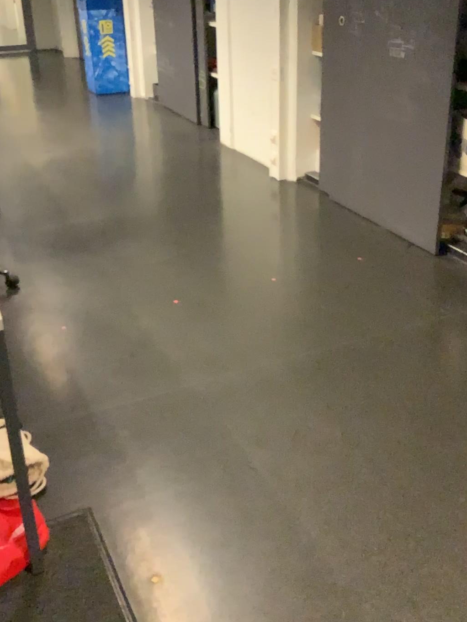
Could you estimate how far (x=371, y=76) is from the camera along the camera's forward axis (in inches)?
149

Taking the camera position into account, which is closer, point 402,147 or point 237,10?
point 402,147

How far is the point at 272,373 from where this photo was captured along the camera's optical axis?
2740mm

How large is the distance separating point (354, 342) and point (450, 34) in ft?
4.84

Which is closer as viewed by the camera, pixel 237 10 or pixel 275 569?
pixel 275 569

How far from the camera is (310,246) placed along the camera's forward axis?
380cm

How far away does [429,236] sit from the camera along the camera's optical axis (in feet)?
12.0

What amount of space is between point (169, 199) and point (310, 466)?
263 cm

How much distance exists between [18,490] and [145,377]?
0.73m

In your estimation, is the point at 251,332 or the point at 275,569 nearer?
the point at 275,569

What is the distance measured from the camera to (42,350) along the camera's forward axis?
2.94 metres

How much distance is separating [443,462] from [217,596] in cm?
82

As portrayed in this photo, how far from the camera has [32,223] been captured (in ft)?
13.9

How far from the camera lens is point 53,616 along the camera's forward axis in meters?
1.80

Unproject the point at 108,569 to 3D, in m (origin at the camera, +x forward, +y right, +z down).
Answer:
(1.92, -0.32, 0.65)

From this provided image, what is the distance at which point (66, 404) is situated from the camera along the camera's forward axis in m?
2.59

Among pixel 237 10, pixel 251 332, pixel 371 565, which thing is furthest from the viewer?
pixel 237 10

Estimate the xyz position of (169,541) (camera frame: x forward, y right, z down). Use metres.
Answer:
(2.00, -0.17, 0.61)

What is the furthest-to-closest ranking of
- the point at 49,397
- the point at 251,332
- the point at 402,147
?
the point at 402,147, the point at 251,332, the point at 49,397

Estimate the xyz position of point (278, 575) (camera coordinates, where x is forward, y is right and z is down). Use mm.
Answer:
(1888, 115, 660)

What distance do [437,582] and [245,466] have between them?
66 cm

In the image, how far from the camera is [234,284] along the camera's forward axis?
343 centimetres

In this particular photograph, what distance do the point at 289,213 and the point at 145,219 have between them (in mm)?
841
